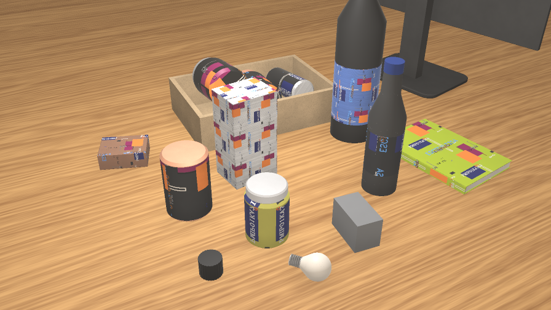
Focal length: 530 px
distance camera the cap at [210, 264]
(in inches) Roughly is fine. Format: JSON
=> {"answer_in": 28}
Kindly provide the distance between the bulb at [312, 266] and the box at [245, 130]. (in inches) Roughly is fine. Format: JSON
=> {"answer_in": 10}
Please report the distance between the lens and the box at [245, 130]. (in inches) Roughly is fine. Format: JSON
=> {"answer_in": 34}
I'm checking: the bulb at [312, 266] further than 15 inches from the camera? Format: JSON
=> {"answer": true}
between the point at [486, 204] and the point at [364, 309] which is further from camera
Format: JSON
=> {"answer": "point at [486, 204]"}
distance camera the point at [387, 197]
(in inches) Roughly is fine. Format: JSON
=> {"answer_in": 35}
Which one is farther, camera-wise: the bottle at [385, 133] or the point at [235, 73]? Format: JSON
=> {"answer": "point at [235, 73]"}
